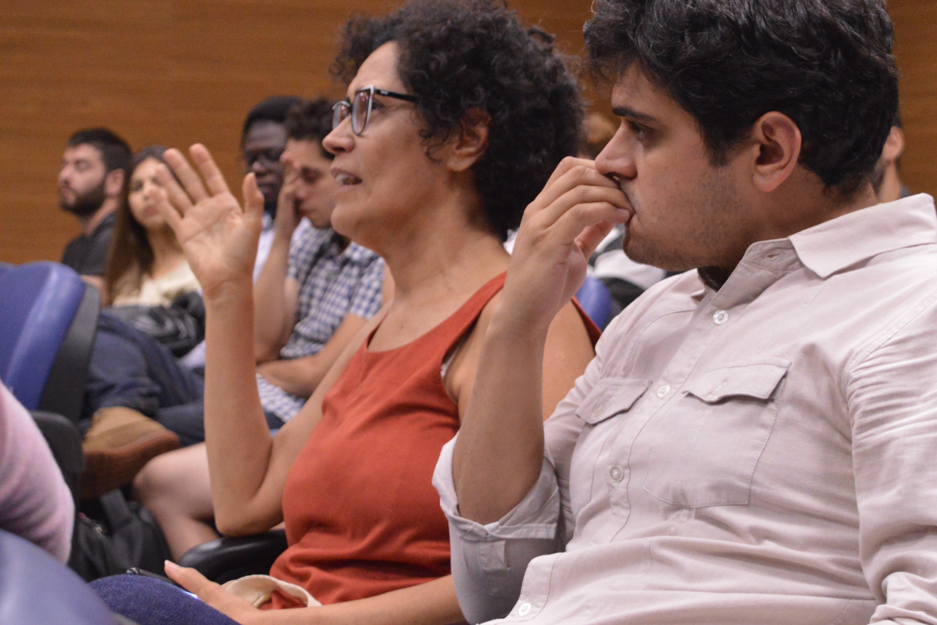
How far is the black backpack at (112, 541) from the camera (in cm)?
264.6
